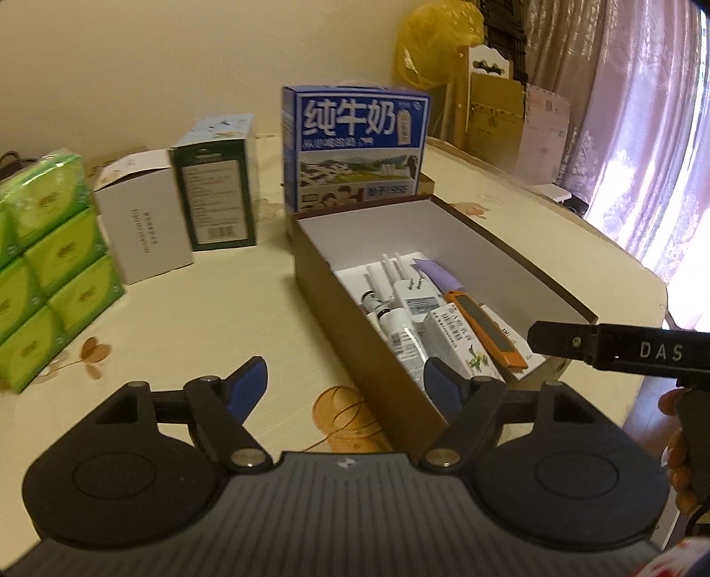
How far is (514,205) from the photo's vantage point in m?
0.822

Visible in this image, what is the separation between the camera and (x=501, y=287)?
17.03 inches

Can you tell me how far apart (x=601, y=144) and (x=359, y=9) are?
4.367 ft

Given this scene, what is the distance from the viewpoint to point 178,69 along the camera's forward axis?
84.8 centimetres

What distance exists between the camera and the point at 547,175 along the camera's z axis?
45.75 inches

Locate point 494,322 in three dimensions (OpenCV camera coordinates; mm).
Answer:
(197, 53, 405)

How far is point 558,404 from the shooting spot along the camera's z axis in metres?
0.076

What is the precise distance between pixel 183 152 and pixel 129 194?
0.112 metres

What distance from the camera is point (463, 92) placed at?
109.0 centimetres

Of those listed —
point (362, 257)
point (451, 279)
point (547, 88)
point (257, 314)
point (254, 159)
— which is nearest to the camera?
point (257, 314)

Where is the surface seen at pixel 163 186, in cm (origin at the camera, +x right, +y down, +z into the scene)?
(-27.7, -14.6, 43.6)

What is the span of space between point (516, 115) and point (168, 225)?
111.3cm

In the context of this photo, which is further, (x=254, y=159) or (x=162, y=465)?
(x=254, y=159)

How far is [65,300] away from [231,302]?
26.6 centimetres

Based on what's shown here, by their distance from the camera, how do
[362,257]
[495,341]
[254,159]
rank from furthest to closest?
[254,159] → [362,257] → [495,341]

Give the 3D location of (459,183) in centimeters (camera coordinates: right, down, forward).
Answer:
(33.4, -28.7, 90.3)

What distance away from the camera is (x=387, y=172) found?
52.8cm

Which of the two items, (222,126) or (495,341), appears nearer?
(495,341)

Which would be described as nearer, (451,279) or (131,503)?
(131,503)

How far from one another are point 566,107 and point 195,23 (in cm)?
145.8

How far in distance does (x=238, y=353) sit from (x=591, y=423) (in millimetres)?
392

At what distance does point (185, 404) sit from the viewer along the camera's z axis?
0.085 meters

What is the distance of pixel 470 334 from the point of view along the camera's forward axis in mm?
372
